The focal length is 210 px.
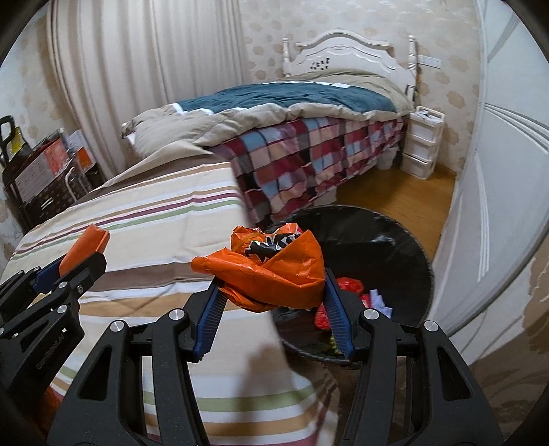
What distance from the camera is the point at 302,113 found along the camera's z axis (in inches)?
25.97

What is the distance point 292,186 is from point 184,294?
2.071 feet

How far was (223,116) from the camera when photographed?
525 millimetres

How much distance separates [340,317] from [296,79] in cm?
233.4

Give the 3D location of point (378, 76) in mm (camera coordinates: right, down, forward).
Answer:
(879, -1238, 1329)

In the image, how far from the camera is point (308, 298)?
96 millimetres

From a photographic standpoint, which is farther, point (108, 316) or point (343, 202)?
point (343, 202)

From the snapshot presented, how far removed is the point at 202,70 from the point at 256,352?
2430 mm

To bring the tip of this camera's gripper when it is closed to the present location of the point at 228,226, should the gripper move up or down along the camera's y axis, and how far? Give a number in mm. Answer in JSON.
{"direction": "up", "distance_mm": 31}

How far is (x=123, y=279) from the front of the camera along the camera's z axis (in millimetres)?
195

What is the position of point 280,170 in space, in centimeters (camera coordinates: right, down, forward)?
(1.8, -17.0, 69.2)

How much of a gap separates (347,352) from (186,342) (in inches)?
2.28

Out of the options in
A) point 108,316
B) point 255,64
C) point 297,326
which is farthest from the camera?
point 255,64

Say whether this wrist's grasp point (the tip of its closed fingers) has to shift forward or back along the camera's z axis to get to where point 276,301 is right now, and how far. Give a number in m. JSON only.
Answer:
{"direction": "back", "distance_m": 0.033}

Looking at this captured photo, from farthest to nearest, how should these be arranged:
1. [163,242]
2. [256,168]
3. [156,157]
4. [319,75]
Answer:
[319,75]
[256,168]
[156,157]
[163,242]

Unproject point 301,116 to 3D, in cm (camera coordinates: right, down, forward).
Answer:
(9.3, -37.1, 67.9)

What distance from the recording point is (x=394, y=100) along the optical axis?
1157mm

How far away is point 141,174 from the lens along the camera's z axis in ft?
1.30

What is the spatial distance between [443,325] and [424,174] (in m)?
1.61

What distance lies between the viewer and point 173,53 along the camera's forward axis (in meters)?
1.38

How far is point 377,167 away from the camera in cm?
159.8

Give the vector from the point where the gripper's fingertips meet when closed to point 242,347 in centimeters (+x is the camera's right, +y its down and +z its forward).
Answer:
(-2.7, 6.0, 1.3)

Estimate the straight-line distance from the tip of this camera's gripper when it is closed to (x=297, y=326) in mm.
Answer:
203

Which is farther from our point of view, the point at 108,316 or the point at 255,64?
the point at 255,64

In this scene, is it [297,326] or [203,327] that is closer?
[203,327]

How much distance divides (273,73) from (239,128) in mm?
2340

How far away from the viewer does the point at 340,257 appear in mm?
374
